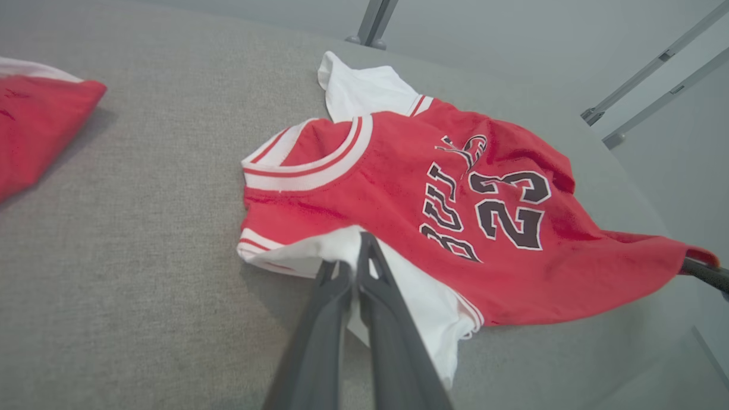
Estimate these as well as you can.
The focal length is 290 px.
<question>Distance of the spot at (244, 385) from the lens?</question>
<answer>~0.157 m</answer>
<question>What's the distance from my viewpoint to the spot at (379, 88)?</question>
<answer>~0.321 m</answer>
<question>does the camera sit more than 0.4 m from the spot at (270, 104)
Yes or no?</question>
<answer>No</answer>
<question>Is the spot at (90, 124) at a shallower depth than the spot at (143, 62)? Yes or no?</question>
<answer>Yes</answer>
